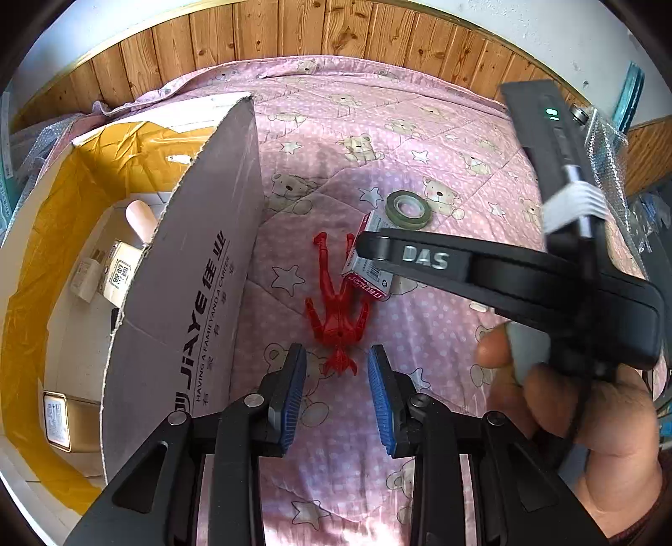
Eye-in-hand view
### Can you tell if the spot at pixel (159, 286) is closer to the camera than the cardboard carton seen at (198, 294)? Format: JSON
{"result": true}

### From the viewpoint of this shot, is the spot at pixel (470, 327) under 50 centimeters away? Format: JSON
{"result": true}

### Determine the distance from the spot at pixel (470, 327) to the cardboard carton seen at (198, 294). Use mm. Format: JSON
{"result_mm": 210}

